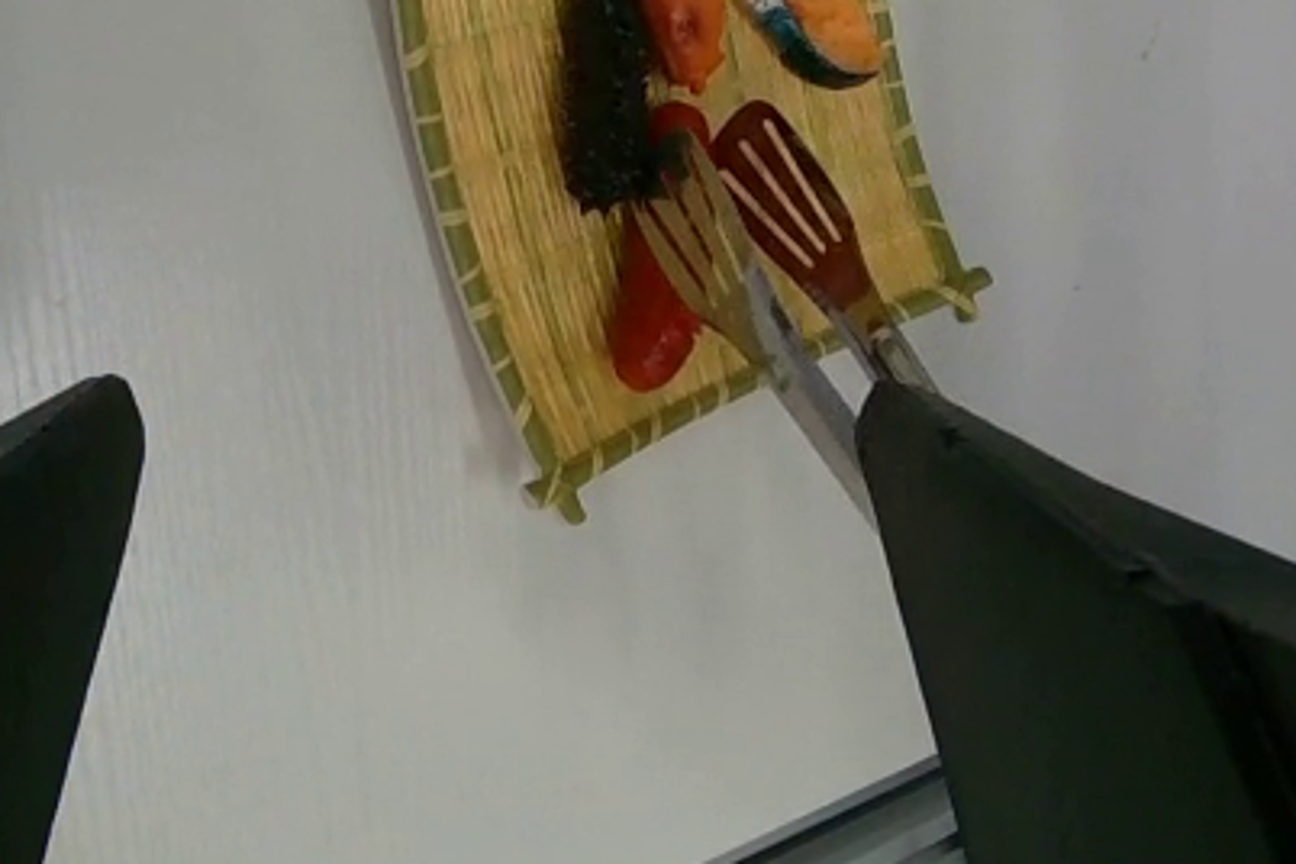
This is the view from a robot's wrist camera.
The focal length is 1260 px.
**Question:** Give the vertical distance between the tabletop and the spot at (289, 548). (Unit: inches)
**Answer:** approx. 0.0in

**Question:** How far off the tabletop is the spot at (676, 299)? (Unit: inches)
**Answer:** approx. 1.1in

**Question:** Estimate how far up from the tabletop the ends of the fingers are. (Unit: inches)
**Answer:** approx. 8.5in

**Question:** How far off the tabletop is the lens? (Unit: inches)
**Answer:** approx. 13.4in

